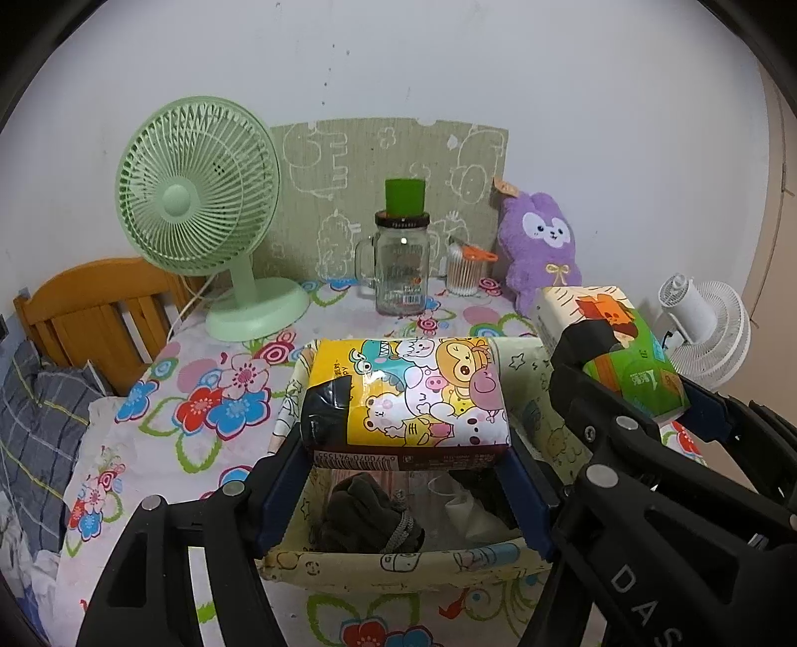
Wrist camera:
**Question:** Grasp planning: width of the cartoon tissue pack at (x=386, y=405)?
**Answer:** 4.9 centimeters

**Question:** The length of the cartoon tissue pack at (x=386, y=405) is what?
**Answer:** 7.2 centimeters

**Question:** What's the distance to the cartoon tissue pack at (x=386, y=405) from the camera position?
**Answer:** 10.5 centimeters

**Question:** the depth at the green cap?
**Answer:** 34.1 centimeters

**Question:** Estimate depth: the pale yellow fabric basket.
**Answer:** 22.3 centimeters

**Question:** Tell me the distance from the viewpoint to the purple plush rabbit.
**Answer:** 41.1 centimeters

